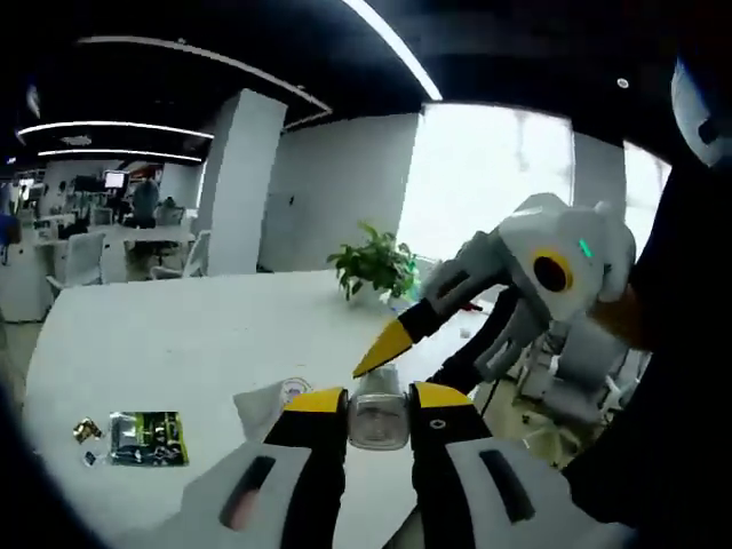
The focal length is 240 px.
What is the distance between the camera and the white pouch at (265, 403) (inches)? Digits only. 8.4
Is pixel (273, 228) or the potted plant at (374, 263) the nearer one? potted plant at (374, 263)
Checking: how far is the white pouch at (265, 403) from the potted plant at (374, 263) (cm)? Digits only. 85.9
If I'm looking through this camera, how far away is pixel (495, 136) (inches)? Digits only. 80.7
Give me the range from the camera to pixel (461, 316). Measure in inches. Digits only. 49.5
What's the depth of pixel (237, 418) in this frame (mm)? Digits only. 334
